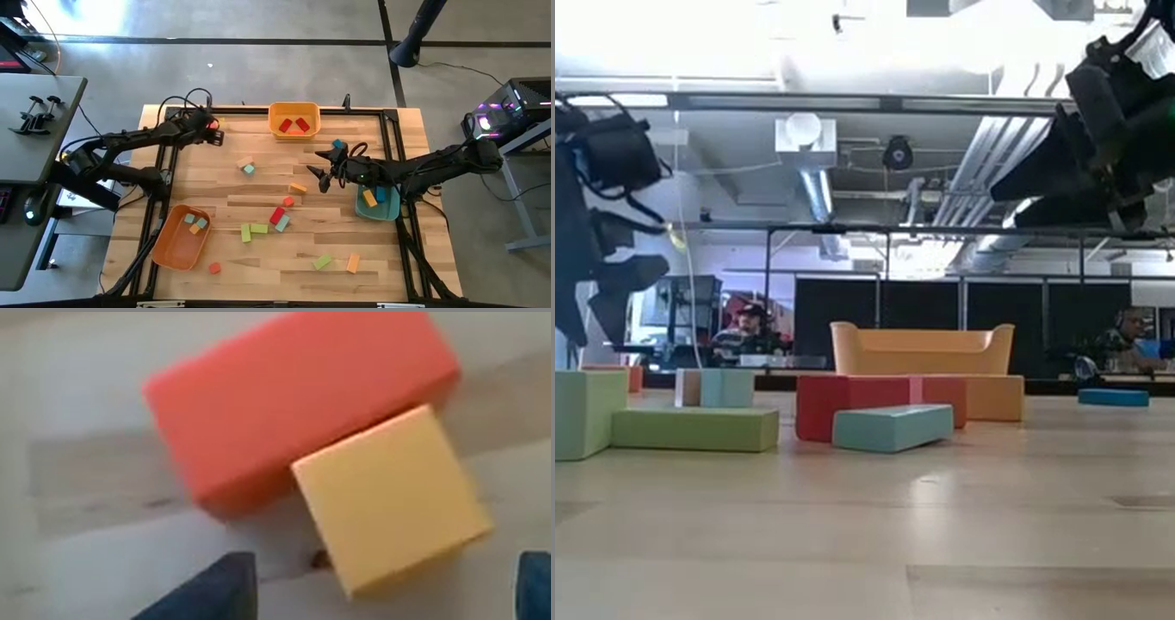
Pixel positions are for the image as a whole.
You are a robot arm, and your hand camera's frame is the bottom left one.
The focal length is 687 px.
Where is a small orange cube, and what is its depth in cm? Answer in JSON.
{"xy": [389, 500], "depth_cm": 13.6}
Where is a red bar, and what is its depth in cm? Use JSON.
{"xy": [301, 384], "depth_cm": 14.2}
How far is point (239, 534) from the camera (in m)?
0.17
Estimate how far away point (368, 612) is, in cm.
16.0
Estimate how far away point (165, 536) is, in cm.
16.5
